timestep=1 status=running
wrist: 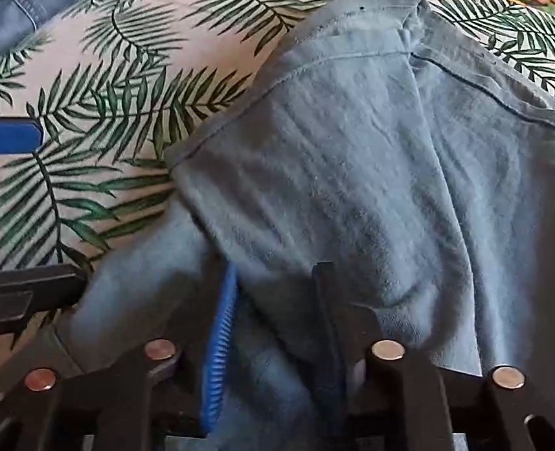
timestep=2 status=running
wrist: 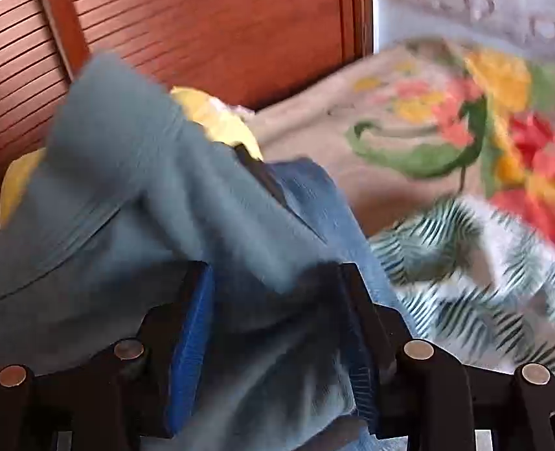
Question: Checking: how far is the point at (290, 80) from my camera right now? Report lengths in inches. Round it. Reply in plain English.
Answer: Along the camera's viewing axis, the point at (290, 80) is 42 inches out.

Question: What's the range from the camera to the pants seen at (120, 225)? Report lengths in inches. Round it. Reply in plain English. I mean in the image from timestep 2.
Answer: The camera is separated from the pants seen at (120, 225) by 5 inches.

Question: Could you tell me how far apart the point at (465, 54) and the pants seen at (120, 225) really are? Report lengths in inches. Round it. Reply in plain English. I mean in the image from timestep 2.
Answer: The real-world distance between the point at (465, 54) and the pants seen at (120, 225) is approximately 37 inches.

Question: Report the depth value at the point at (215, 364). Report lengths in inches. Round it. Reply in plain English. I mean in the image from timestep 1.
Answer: The distance from the camera to the point at (215, 364) is 3 inches.

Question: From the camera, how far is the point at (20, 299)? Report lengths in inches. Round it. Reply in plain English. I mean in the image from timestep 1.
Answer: The point at (20, 299) lies at roughly 4 inches from the camera.

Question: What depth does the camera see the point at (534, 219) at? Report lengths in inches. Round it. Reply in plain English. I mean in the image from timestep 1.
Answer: The point at (534, 219) has a depth from the camera of 6 inches.

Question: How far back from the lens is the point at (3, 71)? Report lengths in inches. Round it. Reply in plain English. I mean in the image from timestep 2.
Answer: The camera is separated from the point at (3, 71) by 21 inches.

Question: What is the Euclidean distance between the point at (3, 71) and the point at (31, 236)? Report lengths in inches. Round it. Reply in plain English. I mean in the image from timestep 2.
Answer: Straight-line distance, the point at (3, 71) to the point at (31, 236): 24 inches.

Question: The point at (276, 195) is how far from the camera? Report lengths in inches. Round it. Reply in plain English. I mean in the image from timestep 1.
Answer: From where the picture was taken, the point at (276, 195) is about 6 inches away.

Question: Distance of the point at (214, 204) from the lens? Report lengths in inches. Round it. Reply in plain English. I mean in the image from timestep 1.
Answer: The scene depth at the point at (214, 204) is 6 inches.

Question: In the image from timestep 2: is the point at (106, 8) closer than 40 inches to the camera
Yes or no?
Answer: yes

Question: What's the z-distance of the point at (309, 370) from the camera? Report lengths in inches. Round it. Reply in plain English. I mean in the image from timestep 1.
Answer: Along the camera's viewing axis, the point at (309, 370) is 5 inches out.

